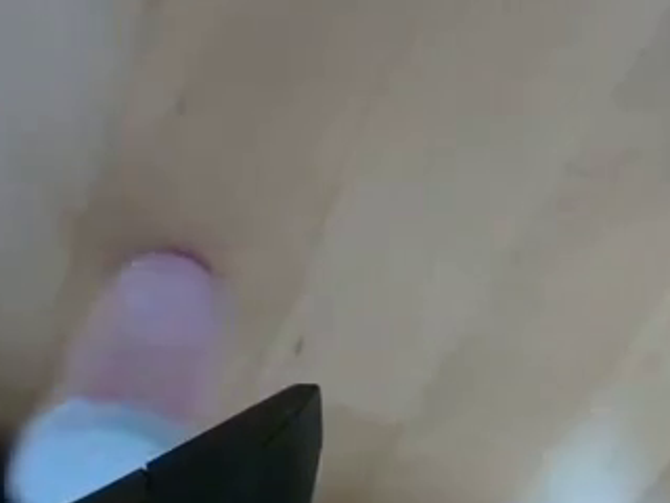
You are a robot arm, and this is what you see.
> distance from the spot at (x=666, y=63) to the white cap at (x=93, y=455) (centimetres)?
~13.8 cm
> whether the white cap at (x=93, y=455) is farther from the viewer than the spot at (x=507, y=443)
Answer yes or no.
no
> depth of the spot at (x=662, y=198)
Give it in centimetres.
~16.1 cm
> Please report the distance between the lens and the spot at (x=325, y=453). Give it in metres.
~0.202 m
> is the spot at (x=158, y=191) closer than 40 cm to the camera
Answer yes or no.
yes
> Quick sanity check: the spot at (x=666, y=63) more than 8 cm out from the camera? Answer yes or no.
yes
